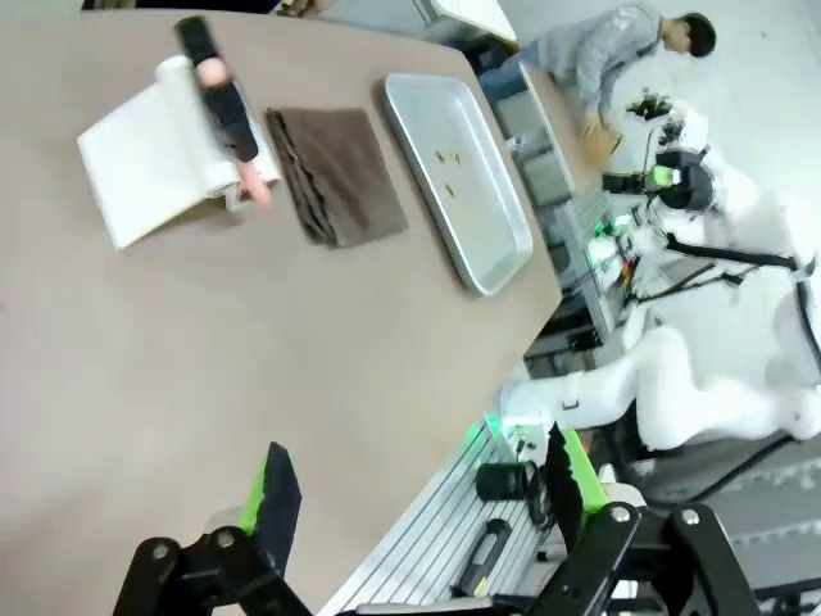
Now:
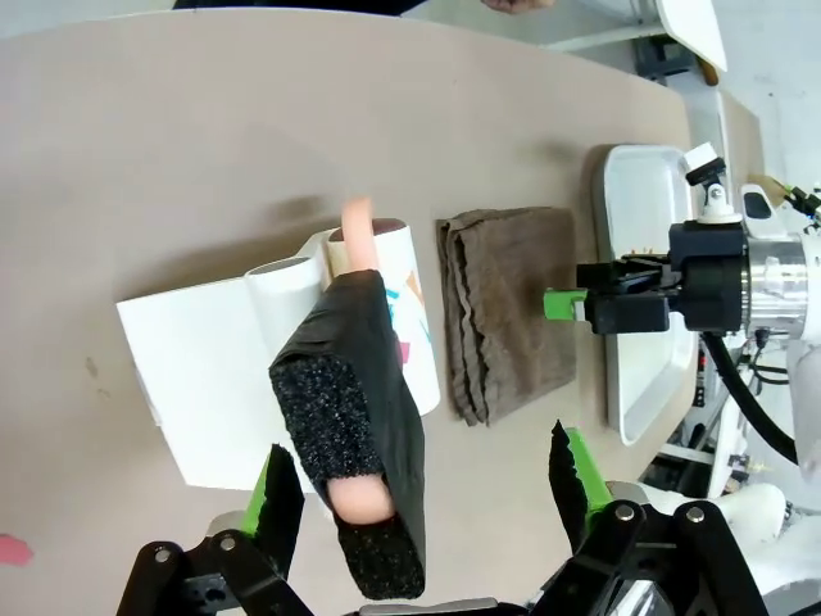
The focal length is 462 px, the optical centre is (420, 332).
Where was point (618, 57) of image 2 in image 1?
hidden
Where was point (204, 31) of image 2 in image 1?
[116, 16]
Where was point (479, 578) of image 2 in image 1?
[382, 394]
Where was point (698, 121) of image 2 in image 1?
[527, 113]
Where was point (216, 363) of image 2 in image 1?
[137, 133]
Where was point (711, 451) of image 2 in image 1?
hidden
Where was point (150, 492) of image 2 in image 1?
[90, 251]
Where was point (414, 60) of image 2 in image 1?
[233, 28]
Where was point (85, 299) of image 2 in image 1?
[58, 132]
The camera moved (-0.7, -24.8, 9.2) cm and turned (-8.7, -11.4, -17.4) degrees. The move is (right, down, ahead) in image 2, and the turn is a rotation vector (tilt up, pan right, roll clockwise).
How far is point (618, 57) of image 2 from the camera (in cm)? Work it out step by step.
In image 1: hidden, so can't triangulate
Estimated depth: about 249.1 cm
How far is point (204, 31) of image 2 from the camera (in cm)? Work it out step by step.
In image 1: (116, 16)
Lens distortion: too large to triangulate
Estimated depth: about 19.0 cm
